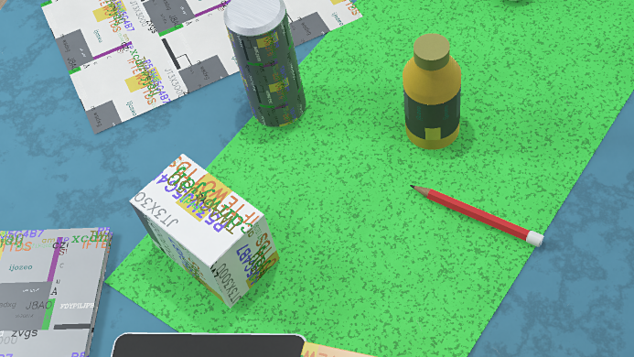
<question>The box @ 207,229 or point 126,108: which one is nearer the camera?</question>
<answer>The box @ 207,229.</answer>
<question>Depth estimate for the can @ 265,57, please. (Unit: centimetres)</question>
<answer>69.4 cm.</answer>
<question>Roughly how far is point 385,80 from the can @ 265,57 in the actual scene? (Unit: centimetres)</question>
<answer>15.1 cm.</answer>
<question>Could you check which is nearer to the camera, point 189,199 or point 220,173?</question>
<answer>Point 189,199.</answer>
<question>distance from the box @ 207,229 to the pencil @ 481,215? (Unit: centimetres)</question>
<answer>23.2 cm.</answer>
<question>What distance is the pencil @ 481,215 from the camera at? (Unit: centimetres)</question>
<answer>68.8 cm.</answer>
